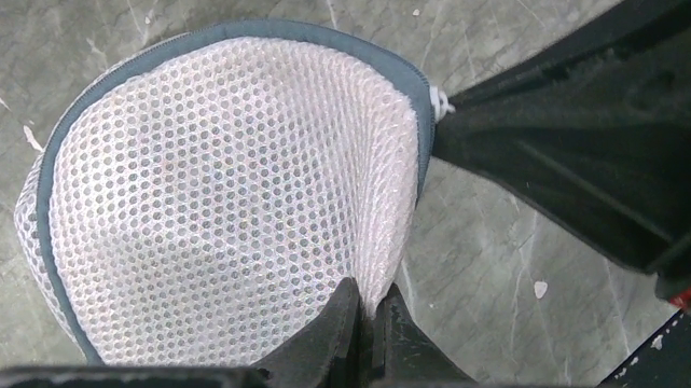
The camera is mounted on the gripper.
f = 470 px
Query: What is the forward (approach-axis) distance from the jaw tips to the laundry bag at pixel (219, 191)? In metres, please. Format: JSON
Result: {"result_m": 0.031}
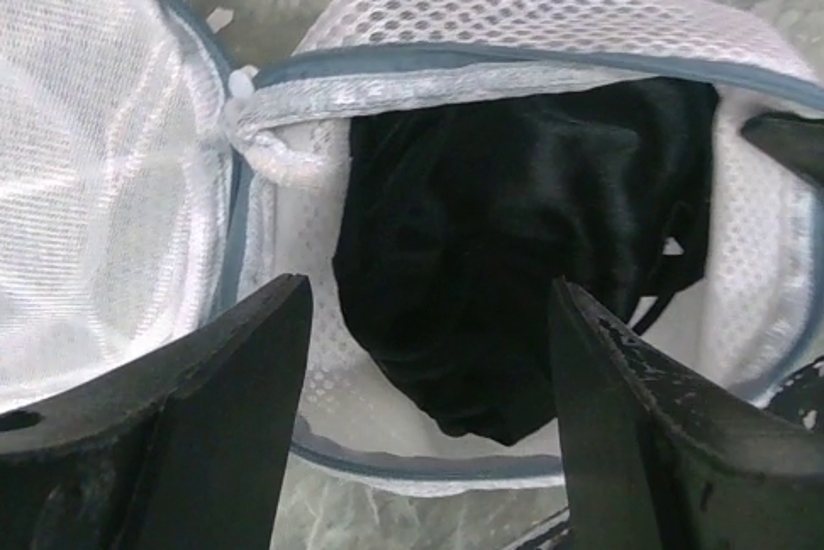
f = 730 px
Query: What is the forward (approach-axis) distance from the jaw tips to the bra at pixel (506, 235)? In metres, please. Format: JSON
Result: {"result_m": 0.044}
